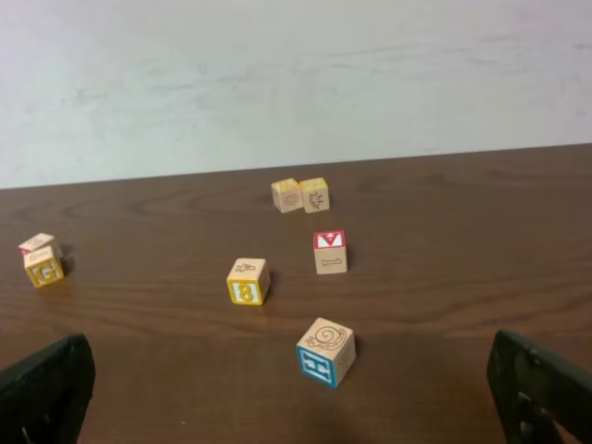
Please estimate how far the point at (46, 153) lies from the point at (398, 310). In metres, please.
0.632 m.
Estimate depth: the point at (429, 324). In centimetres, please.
31.8 cm.
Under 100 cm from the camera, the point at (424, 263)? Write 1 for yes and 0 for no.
1
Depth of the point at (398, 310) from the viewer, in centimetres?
33.6 cm.
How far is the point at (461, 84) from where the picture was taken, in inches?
20.7 in.
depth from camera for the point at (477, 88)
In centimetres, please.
52.8 cm.
